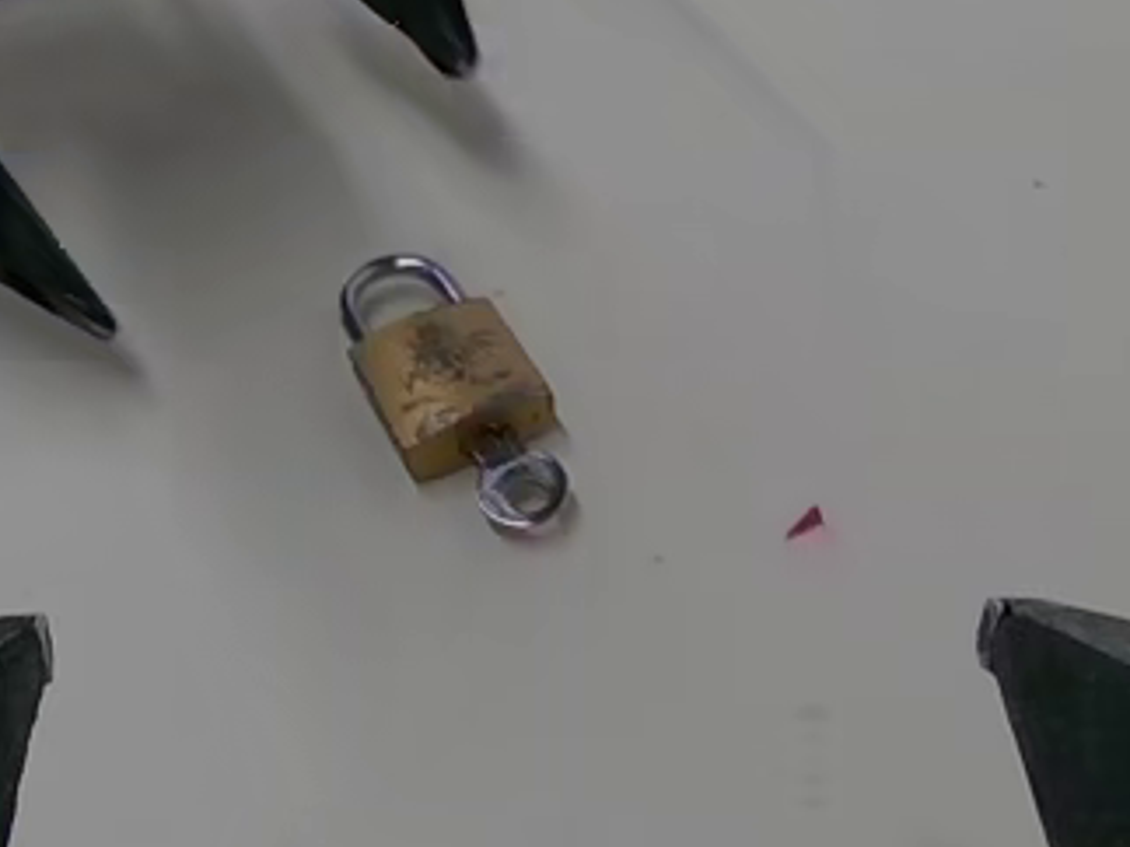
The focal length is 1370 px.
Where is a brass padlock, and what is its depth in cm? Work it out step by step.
Location: (460, 397)
Edges: (390, 430), (526, 357)
Size in pixels = √((526 − 390)² + (430 − 357)²) = 154 px
Real size ≈ 2.3 cm
Depth = focal length × real size / size in pixels = 1370 × 2.3 / 154 = 20.5 cm
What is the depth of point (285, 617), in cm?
19.1
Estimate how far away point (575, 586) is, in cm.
19.0
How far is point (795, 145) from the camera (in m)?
0.235
